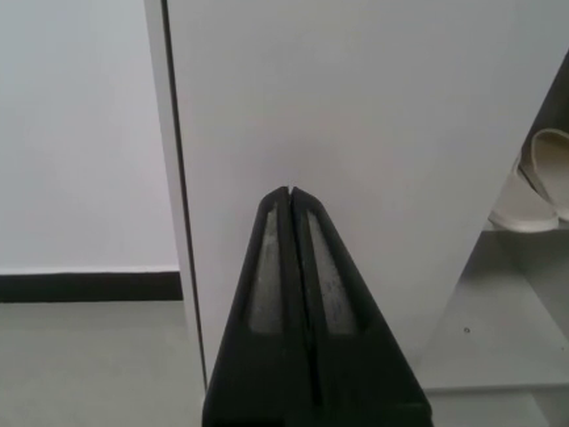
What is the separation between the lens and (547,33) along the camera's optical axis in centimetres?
23.1

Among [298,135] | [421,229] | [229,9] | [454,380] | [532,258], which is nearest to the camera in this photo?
[229,9]

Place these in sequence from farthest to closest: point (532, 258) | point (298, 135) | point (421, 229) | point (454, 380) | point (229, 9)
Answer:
point (532, 258) → point (454, 380) → point (421, 229) → point (298, 135) → point (229, 9)

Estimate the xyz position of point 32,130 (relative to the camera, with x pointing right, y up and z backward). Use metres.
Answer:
(-0.295, 0.097, -0.484)

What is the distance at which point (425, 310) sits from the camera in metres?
0.367

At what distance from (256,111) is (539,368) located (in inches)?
18.21

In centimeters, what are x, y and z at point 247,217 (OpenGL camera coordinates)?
(-2.4, -0.3, -27.8)

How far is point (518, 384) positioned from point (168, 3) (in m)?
0.510

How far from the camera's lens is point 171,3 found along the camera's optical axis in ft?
0.632

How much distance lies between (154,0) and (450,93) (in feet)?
0.528

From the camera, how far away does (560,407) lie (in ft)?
1.765

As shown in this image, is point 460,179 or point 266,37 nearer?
point 266,37

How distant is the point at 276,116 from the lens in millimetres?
236

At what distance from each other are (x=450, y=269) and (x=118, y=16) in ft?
1.263

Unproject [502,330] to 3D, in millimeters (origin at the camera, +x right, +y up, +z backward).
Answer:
(261, -141, -533)

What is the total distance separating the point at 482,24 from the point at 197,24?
0.463 feet

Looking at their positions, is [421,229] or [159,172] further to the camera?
[159,172]

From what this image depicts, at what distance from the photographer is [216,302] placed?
0.326 meters

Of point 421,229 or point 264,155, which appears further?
point 421,229

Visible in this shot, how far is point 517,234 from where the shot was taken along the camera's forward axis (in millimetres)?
610

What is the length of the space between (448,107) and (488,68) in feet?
0.087

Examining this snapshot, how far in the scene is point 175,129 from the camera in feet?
0.758

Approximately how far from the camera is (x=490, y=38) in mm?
228
